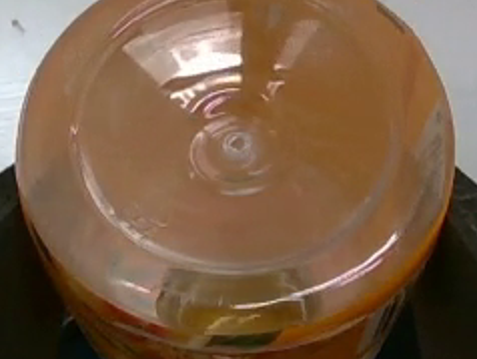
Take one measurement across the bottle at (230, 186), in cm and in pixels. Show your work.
Real span ≈ 6.3 cm
Opposite edges: (33, 81), (410, 282)
Span in the image = √((410 - 33)² + (282 - 81)²) = 427 px
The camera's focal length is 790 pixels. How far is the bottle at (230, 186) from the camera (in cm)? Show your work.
Depth = focal length · real span / span in the image = 790 · 6.3 / 427 = 11.7 cm
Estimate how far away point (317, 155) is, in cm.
11.2
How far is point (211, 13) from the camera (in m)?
0.13
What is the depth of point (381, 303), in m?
0.10
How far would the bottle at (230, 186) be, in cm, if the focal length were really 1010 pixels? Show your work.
Depth = focal length · real span / span in the image = 1010 · 6.3 / 427 = 14.9 cm
